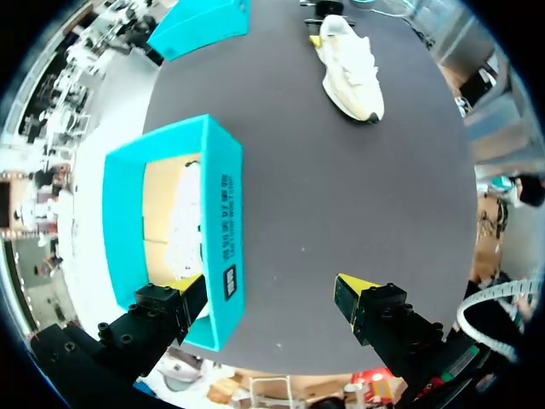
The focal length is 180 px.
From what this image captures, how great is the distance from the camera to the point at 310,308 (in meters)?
0.331

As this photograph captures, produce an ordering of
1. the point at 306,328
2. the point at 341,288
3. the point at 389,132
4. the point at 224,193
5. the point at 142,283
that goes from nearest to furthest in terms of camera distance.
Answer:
the point at 341,288 → the point at 224,193 → the point at 389,132 → the point at 306,328 → the point at 142,283

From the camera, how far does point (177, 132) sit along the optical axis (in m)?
0.248

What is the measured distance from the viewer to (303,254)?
333mm

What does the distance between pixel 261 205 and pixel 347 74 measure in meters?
0.304

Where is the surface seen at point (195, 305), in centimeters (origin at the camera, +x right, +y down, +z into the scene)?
(-4.4, 5.6, 8.6)

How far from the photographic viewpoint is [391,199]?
301 millimetres

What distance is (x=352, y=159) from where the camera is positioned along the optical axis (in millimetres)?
315

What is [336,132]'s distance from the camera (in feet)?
1.046

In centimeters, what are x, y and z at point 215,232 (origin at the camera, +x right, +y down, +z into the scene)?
(-7.8, 3.3, 24.1)

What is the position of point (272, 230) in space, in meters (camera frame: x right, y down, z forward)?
(0.002, 0.042, 0.343)

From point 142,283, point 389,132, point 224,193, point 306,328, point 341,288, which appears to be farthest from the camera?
point 142,283

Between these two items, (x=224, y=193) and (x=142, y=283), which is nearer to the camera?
(x=224, y=193)

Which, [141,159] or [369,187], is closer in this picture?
[369,187]

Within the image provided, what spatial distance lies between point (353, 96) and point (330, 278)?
34.6cm

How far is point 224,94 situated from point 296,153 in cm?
23.6

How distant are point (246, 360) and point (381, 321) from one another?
0.491 m

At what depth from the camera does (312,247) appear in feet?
1.082

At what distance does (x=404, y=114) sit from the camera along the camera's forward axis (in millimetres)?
288

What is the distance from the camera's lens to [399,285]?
0.295 m

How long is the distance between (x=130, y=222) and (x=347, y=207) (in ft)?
1.645

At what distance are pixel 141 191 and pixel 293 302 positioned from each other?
18.25 inches

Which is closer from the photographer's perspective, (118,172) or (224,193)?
(224,193)
